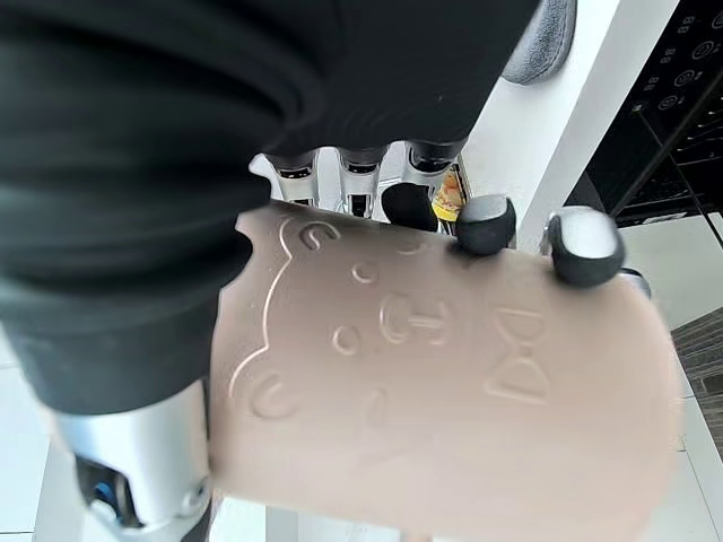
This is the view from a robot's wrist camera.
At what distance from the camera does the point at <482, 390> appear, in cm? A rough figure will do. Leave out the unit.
9
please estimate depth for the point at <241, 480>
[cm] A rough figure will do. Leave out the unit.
9
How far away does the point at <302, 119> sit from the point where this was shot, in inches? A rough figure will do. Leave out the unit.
3
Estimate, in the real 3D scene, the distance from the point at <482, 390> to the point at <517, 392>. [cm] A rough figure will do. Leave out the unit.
1
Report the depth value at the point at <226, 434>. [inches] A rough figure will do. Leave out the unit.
3
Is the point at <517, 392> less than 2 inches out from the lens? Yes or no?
no
